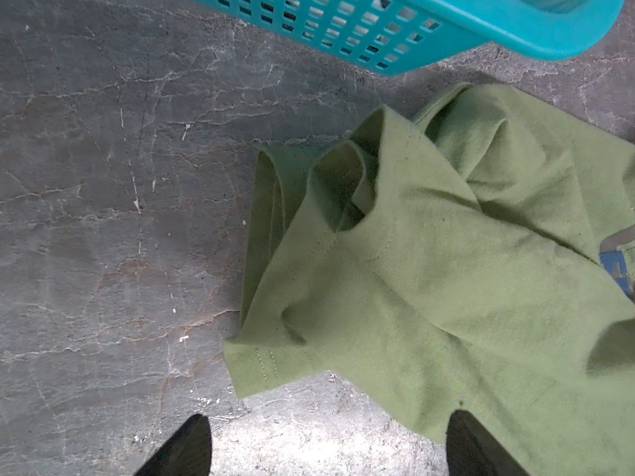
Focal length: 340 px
1. For the slowest grab of the cloth at (468, 267), should the gripper parked at the left or right edge of the picture be used?
A. left
B. right
A
2. If you swept your gaze across the photo from one side edge to the other, which edge, left or right, should you start from to reach the cloth at (468, 267) as early as possible?
A. right
B. left
A
